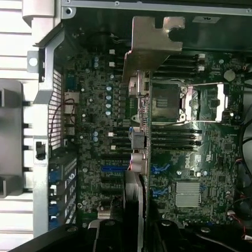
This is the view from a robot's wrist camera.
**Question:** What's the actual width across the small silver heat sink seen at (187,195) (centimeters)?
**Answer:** 4.3

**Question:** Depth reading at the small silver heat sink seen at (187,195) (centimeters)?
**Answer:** 39.2

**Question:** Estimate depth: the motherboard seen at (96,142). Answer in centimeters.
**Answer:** 38.5

